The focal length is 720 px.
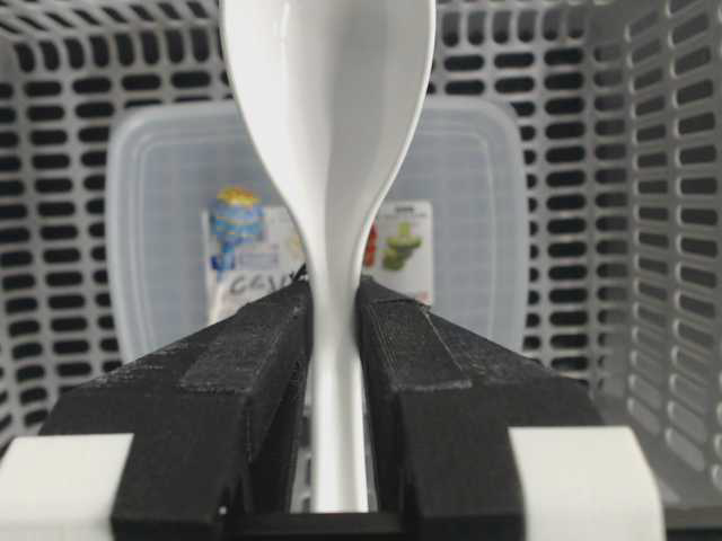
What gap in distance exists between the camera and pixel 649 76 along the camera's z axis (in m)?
0.394

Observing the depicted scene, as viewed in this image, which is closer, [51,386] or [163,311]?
[163,311]

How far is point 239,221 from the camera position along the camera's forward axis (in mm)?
336

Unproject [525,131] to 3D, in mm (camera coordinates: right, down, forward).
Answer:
(111, -84, 448)

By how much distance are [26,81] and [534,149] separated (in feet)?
1.029

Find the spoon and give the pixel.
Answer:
(331, 124)

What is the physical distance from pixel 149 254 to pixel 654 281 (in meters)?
0.276

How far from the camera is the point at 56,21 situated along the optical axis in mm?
404

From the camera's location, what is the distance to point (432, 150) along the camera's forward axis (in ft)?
1.176

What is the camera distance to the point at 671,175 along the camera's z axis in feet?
1.237

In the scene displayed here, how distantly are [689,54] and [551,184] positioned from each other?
11.6cm

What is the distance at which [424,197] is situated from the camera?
14.17 inches

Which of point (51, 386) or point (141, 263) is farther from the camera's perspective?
point (51, 386)

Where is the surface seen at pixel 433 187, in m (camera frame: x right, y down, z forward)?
(0.043, -0.039, 0.360)

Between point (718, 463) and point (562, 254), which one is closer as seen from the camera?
point (718, 463)

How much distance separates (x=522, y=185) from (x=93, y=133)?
10.43 inches

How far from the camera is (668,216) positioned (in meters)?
0.390

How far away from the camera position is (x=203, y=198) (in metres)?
0.360
